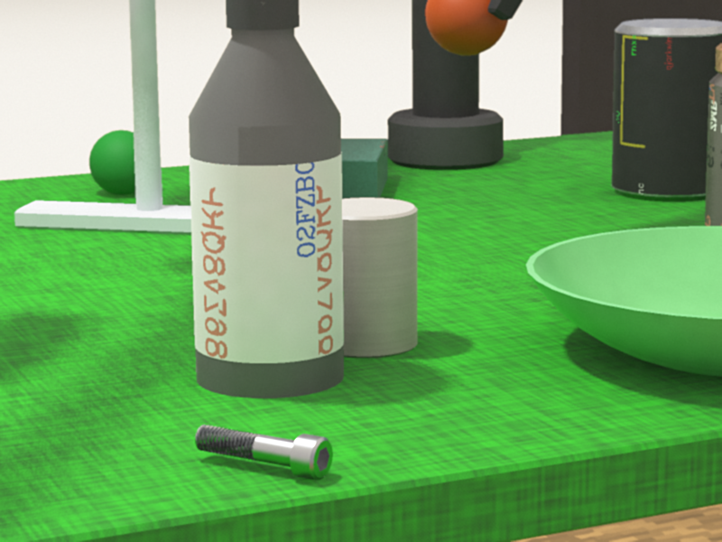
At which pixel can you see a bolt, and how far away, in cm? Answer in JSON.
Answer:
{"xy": [270, 450], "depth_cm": 65.4}

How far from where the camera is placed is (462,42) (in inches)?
36.53

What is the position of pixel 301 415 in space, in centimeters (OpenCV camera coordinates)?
(-2.3, 5.8, 72.5)

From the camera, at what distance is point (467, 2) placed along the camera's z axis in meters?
0.920

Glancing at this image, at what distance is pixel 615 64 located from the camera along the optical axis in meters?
1.174

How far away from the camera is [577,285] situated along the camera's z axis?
2.783ft

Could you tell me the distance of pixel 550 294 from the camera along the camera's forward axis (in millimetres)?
780

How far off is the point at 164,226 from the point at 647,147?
312 mm

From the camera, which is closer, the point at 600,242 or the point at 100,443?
the point at 100,443

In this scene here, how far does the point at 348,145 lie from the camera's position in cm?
121.5

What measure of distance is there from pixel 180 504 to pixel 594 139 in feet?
2.781

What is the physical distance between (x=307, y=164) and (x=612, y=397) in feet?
0.514

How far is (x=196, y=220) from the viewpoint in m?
0.750

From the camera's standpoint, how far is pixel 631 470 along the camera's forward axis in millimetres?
686

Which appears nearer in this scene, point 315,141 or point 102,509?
point 102,509

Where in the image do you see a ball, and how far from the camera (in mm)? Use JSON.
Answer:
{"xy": [114, 162], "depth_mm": 1179}

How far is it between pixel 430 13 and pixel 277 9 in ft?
0.701

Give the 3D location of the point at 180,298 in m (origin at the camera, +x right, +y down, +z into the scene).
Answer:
(-0.091, 0.014, 0.920)
